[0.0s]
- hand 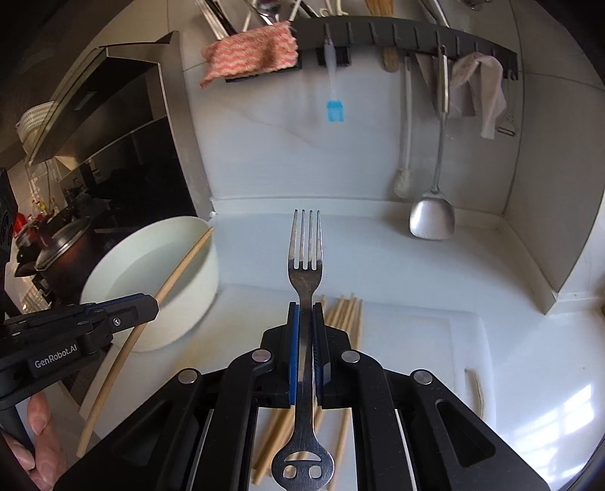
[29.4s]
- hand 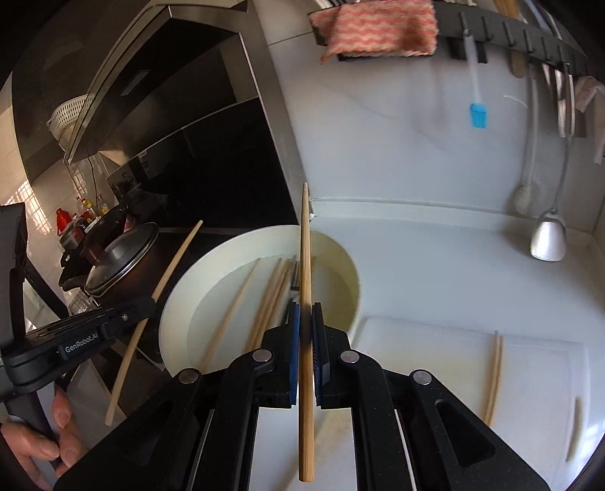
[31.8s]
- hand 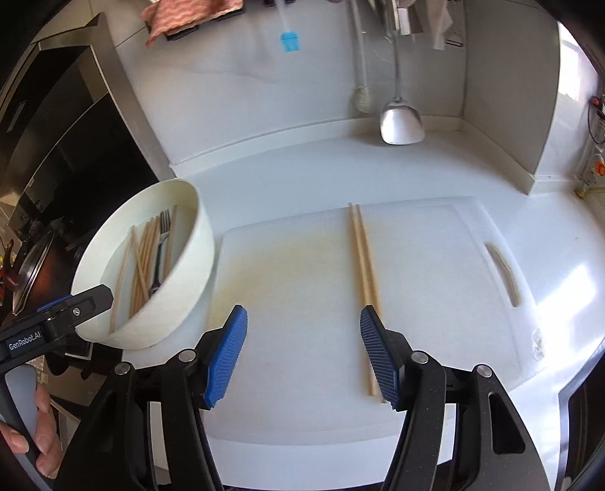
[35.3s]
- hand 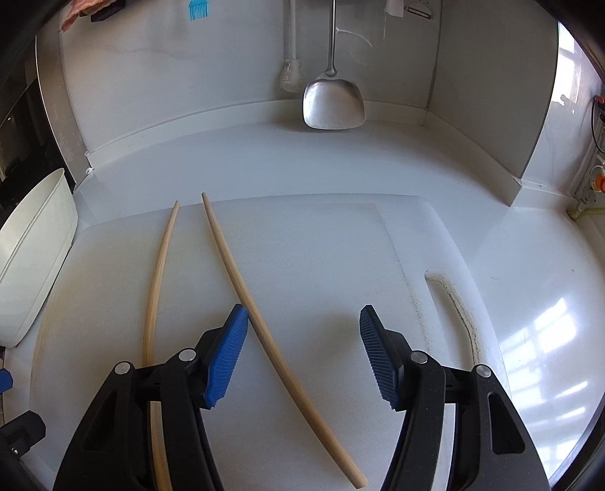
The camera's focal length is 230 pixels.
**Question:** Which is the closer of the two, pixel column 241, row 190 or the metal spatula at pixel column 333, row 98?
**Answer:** The nearer one is pixel column 241, row 190.

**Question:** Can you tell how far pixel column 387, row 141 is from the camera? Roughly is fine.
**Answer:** Maybe 31 cm.

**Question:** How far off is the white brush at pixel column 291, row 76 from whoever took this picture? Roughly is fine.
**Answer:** Somewhere near 30 cm.

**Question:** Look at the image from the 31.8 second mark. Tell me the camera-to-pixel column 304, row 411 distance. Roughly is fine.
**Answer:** Pixel column 304, row 411 sits about 18 cm away.

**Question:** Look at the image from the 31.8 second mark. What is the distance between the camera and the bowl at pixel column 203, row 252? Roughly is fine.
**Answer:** Close to 26 cm.

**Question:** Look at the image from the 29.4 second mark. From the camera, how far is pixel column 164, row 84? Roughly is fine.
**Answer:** 33 cm, roughly.

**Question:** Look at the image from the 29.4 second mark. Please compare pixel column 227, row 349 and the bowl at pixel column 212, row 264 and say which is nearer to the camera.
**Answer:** Closer: pixel column 227, row 349

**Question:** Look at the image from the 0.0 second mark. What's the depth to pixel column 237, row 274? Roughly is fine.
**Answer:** About 39 cm.

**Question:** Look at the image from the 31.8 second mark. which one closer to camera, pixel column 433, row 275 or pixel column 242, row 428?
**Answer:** Pixel column 242, row 428 is nearer the lens.

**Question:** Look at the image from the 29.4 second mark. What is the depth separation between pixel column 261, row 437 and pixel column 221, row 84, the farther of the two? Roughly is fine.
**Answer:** Depth difference is 10 cm.

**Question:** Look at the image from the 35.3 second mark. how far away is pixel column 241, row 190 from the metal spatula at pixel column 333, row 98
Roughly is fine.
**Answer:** Looks like 20 cm.

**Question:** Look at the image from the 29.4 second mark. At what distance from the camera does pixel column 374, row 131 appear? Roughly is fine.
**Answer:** 36 cm or so.

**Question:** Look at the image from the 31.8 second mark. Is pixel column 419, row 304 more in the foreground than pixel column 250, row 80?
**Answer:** yes

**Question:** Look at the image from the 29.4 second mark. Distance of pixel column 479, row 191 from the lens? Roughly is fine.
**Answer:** It's roughly 34 cm from the lens.

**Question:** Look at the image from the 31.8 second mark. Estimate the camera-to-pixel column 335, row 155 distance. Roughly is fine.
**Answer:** Looks like 42 cm.

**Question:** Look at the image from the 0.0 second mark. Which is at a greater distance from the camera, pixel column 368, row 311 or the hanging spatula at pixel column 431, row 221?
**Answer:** It's the hanging spatula at pixel column 431, row 221.

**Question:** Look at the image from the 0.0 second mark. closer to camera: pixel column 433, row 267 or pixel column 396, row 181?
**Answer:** Pretty sure it's pixel column 433, row 267.

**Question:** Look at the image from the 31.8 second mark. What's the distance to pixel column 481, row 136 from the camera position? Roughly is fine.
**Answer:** It's roughly 37 cm from the lens.

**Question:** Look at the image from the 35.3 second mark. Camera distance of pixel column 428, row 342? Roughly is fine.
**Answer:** 12 cm from the camera.

